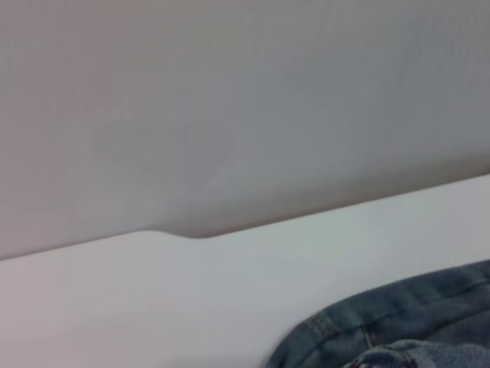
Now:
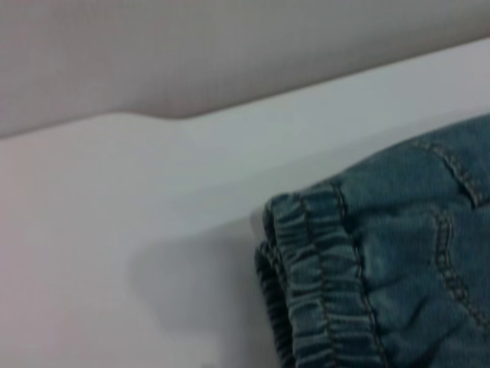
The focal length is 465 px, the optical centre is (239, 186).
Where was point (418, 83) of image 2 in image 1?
[397, 220]
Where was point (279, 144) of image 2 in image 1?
[277, 265]
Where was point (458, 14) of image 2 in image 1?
[433, 163]
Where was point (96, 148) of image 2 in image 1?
[124, 262]
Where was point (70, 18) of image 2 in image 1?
[117, 162]
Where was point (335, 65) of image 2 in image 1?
[329, 199]
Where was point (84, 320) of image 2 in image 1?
out of view
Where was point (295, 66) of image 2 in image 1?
[294, 199]
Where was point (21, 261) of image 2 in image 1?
[52, 357]
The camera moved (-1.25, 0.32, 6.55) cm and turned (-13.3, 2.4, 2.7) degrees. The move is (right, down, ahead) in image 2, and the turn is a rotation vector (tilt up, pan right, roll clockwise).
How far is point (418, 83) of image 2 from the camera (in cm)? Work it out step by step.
Match in image 1: (397, 220)
Lens distortion: small
Corrected for the turn = (397, 220) rotated by (13.3, -2.4, -2.7) degrees = (376, 105)
Parallax in x = 376 - 418 = -42 px
Pixels from centre = 376 - 239 = 137 px
Depth = (focal length · move right - pixels from centre · move ahead) / parallax = (465 · (-1.25) - 137 · 6.55) / (-42) = (-581.25 - 897.35) / (-42) = -1478.6 / (-42) = 35.2 cm
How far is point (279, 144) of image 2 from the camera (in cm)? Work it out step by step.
Match in image 1: (277, 265)
Lens distortion: small
Corrected for the turn = (277, 265) rotated by (13.3, -2.4, -2.7) degrees = (258, 155)
Parallax in x = 258 - 279 = -21 px
Pixels from centre = 258 - 239 = 19 px
Depth = (focal length · move right - pixels from centre · move ahead) / parallax = (465 · (-1.25) - 19 · 6.55) / (-21) = (-581.25 - 124.45) / (-21) = -705.7 / (-21) = 33.6 cm
